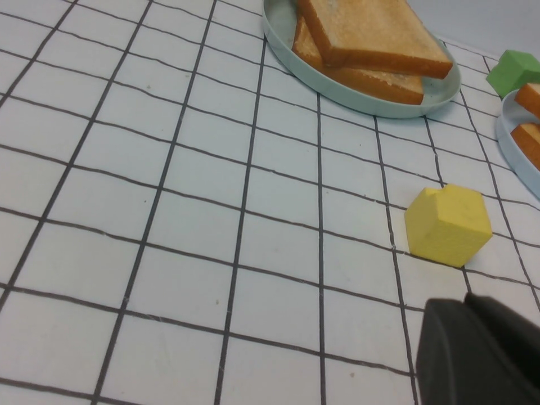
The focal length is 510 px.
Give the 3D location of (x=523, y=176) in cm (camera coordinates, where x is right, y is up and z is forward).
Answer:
(20.0, 2.0, 40.4)

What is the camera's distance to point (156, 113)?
0.32 metres

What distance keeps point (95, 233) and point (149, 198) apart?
0.121 feet

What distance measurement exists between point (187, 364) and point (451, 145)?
0.29 m

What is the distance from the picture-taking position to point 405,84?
0.41 meters

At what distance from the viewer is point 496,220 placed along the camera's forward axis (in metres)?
0.36

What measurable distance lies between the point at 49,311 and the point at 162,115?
153 millimetres

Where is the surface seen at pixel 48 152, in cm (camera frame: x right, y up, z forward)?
(-11.9, 2.7, 27.2)

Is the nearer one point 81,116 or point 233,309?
point 233,309

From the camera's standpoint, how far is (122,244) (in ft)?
0.81

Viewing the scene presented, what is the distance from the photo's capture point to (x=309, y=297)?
10.33 inches

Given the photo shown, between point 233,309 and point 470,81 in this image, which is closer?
point 233,309

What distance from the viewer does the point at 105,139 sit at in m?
0.29

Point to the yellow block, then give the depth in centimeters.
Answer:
(447, 225), 28.9 centimeters

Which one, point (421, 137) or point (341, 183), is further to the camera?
point (421, 137)

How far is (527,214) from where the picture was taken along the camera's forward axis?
0.38m

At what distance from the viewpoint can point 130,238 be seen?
0.824ft

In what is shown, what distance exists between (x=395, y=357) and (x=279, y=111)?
192 mm
